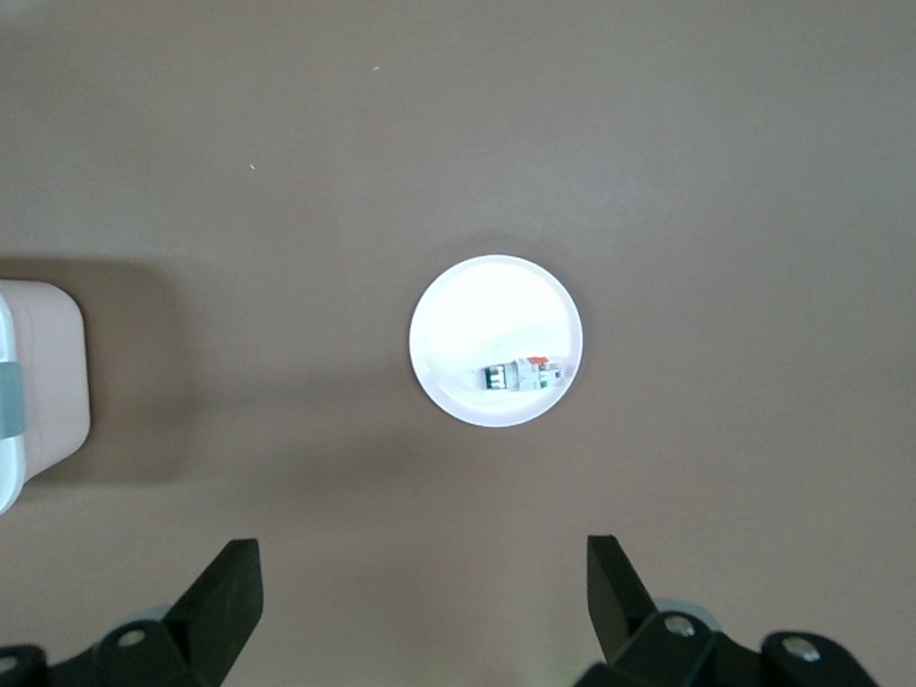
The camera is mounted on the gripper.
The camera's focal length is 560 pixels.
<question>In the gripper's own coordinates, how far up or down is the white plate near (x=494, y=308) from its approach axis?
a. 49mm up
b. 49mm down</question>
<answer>a</answer>
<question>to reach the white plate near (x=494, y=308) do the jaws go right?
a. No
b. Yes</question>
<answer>b</answer>
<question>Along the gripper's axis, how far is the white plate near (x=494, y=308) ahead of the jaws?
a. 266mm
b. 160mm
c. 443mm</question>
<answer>c</answer>
